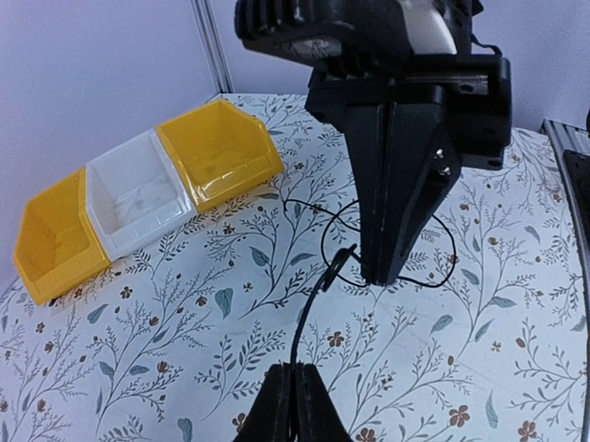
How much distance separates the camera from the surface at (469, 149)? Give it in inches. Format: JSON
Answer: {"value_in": 5.6}
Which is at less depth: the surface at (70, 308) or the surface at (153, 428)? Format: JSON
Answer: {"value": "surface at (153, 428)"}
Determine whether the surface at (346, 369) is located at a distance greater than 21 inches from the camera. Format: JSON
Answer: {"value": false}
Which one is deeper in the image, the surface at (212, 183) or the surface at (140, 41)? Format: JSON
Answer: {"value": "surface at (140, 41)"}
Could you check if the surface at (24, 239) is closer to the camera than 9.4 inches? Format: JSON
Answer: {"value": false}
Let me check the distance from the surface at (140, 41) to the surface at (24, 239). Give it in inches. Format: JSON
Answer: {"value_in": 16.8}
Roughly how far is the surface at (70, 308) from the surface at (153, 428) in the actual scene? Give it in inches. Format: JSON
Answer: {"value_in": 7.8}
